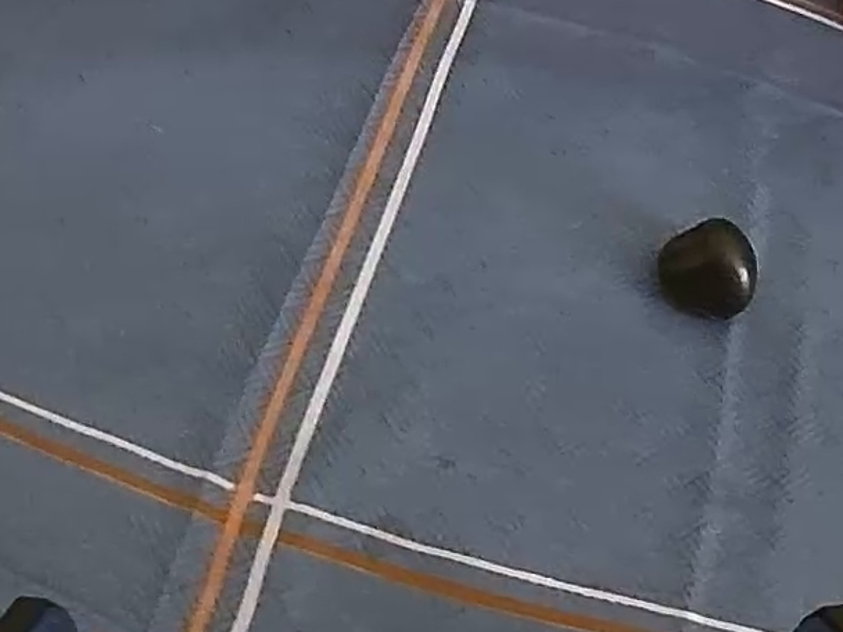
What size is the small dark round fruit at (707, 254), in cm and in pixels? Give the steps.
True size: about 2.5 cm
Endpoints: (707, 221), (707, 316)
Apparent size = 316 - 221 = 95 px
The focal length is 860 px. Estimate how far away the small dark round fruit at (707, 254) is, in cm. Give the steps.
Distance = focal length * true size / apparent size = 860 * 2.5 / 95 = 22.6 cm
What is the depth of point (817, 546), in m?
0.197
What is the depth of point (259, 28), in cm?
26.3
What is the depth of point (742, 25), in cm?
27.1
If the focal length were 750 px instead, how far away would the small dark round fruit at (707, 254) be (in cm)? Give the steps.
Distance = focal length * true size / apparent size = 750 * 2.5 / 95 = 19.7 cm
